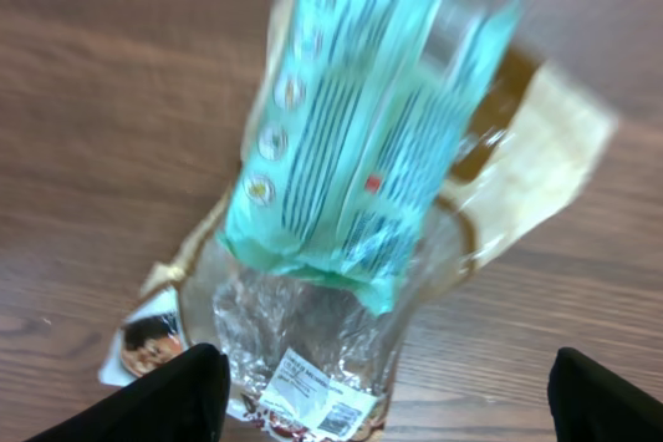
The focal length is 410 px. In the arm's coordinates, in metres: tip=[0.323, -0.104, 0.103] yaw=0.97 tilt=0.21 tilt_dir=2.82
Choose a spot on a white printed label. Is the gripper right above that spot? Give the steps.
White printed label: pixel (307, 399)
Spot straight below the gripper: (387, 279)
Error right in the image ≈ -0.038 m
Error up in the image ≈ -0.071 m
Image right, in the arm's axes = (cos(yaw), sin(yaw)) = (cos(0.97), sin(0.97)) = (0.565, 0.825)
Image up, in the arm's axes = (-sin(yaw), cos(yaw)) = (-0.825, 0.565)
Move = error right × image right + error up × image up = -0.038 × (0.565, 0.825) + (-0.071) × (-0.825, 0.565) = (0.037, -0.071) m
Target = tip + move = (0.323, -0.104) + (0.037, -0.071) = (0.360, -0.175) m
Length of the move = √(0.037² + (-0.071)²) = 0.080 m
Lined up (within 0.02 m)? 0.080 ≥ 0.02, so no
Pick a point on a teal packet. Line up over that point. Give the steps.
Teal packet: pixel (353, 137)
Spot straight below the gripper: (387, 279)
Error right in the image ≈ -0.013 m
Error up in the image ≈ 0.051 m
Image right, in the arm's axes = (cos(yaw), sin(yaw)) = (cos(0.97), sin(0.97)) = (0.565, 0.825)
Image up, in the arm's axes = (-sin(yaw), cos(yaw)) = (-0.825, 0.565)
Move = error right × image right + error up × image up = -0.013 × (0.565, 0.825) + 0.051 × (-0.825, 0.565) = (-0.049, 0.018) m
Target = tip + move = (0.323, -0.104) + (-0.049, 0.018) = (0.274, -0.086) m
Length of the move = √((-0.049)² + 0.018²) = 0.052 m
Lined up already (within 0.02 m)? 0.052 ≥ 0.02, so no
